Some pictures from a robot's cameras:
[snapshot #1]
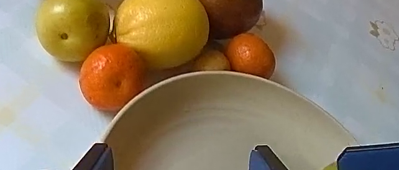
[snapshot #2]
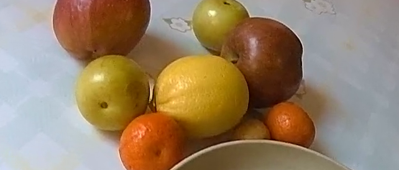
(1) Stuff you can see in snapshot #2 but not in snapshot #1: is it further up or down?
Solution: up
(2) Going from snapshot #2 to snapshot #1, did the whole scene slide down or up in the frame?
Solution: up
